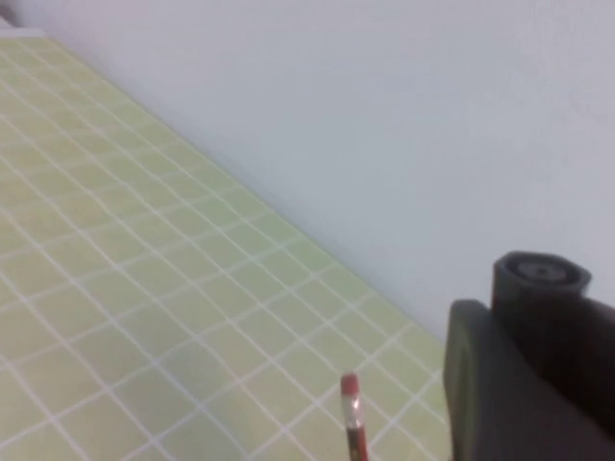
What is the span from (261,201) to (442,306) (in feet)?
0.737

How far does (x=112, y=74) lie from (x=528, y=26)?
1.752 ft

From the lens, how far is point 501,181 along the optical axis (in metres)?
0.468

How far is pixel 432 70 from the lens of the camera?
479 millimetres

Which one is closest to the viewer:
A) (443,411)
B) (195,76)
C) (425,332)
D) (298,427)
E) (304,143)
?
(298,427)

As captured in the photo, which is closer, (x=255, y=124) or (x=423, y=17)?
(x=423, y=17)

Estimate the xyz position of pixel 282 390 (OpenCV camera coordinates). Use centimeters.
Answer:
(-1.3, 11.5, 43.3)

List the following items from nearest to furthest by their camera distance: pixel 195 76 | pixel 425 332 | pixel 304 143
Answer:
1. pixel 425 332
2. pixel 304 143
3. pixel 195 76

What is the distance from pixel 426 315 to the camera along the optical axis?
549mm

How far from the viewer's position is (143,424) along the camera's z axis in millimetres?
376

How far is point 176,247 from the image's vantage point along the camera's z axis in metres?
0.529

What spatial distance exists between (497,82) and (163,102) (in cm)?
41.7

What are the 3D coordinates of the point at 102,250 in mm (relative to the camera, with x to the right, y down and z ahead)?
(-168, 11, 498)

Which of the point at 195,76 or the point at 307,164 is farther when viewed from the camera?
the point at 195,76

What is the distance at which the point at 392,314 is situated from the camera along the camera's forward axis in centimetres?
54.7

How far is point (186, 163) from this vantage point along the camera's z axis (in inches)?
25.82

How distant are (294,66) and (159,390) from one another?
1.092ft

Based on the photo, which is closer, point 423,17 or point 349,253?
point 423,17

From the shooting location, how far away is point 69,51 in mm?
817

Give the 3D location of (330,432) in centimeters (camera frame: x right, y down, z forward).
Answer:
(2.1, 14.0, 41.5)

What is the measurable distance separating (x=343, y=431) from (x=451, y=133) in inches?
9.96

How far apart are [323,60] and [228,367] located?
0.971 feet

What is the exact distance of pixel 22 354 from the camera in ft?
1.282
